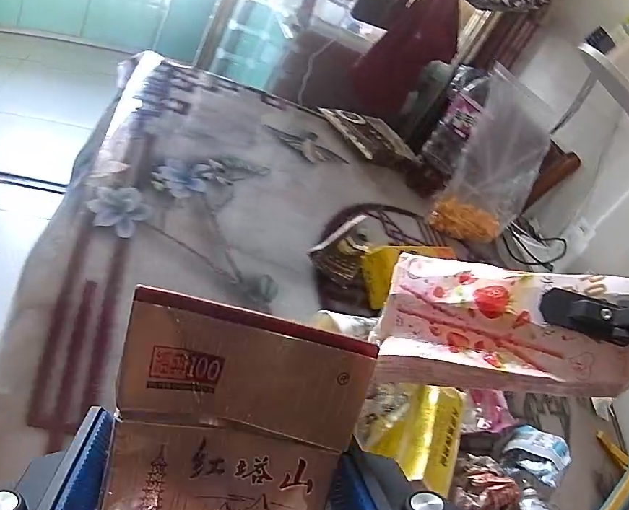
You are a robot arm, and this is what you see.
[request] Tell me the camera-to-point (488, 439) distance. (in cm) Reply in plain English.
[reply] Looking through the camera, point (488, 439) is about 41.0 centimeters away.
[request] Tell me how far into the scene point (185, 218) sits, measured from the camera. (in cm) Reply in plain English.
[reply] Point (185, 218) is at a depth of 40.1 centimeters.
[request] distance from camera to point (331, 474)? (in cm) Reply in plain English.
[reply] In camera coordinates, point (331, 474) has a depth of 9.2 centimeters.
